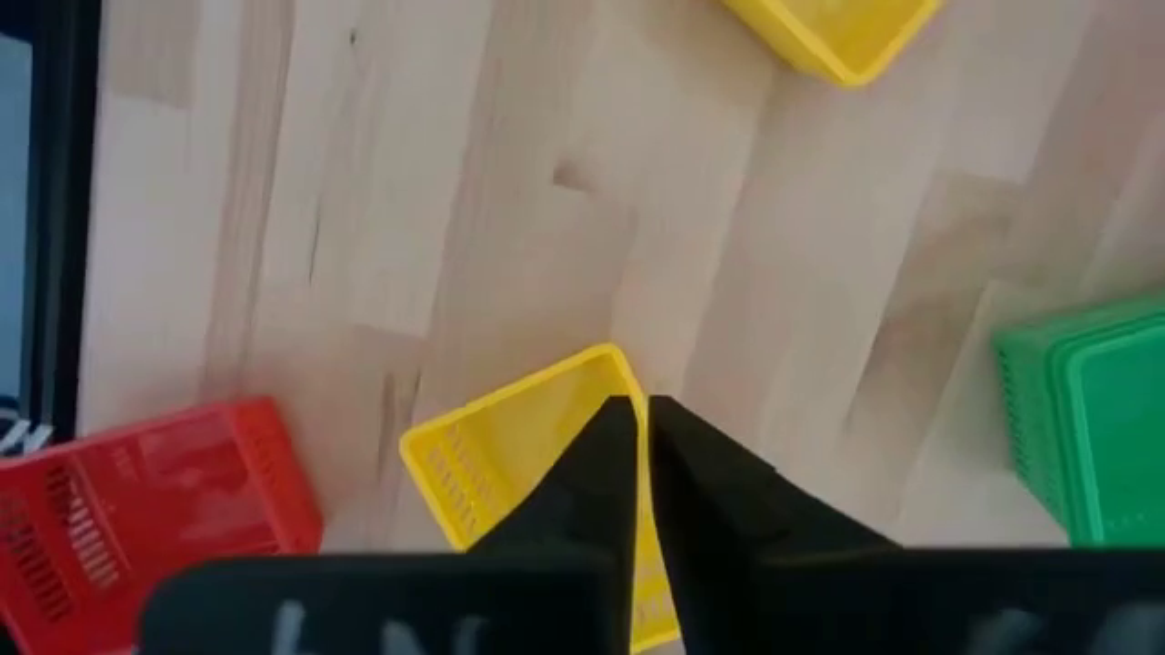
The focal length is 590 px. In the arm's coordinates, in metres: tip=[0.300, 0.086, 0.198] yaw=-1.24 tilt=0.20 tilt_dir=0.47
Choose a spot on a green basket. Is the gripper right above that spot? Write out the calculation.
Green basket: pixel (1085, 443)
Spot straight below the gripper: (614, 298)
Gap right in the image: about 0.204 m
Gap up in the image: about -0.054 m
Image right, in the arm's axes = (cos(yaw), sin(yaw)) = (cos(-1.24), sin(-1.24)) = (0.325, -0.946)
Image up, in the arm's axes = (-sin(yaw), cos(yaw)) = (0.946, 0.325)
Move = gap right * image right + gap up * image up = 0.204 * (0.325, -0.946) + (-0.054) * (0.946, 0.325) = (0.015, -0.211) m
Goal = tip + move = (0.300, 0.086) + (0.015, -0.211) = (0.315, -0.125) m
Distance to move = sqrt(0.015^2 + (-0.211)^2) = 0.212 m
Lined up (within 0.02 m)? 0.212 >= 0.02, so no
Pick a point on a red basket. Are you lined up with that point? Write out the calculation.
Red basket: pixel (164, 493)
Spot straight below the gripper: (614, 298)
Gap right in the image: about -0.252 m
Gap up in the image: about -0.109 m
Image right, in the arm's axes = (cos(yaw), sin(yaw)) = (cos(-1.24), sin(-1.24)) = (0.325, -0.946)
Image up, in the arm's axes = (-sin(yaw), cos(yaw)) = (0.946, 0.325)
Move = gap right * image right + gap up * image up = -0.252 * (0.325, -0.946) + (-0.109) * (0.946, 0.325) = (-0.185, 0.203) m
Goal = tip + move = (0.300, 0.086) + (-0.185, 0.203) = (0.115, 0.289) m
Distance to move = sqrt((-0.185)^2 + 0.203^2) = 0.275 m
Lined up (within 0.02 m)? 0.275 >= 0.02, so no
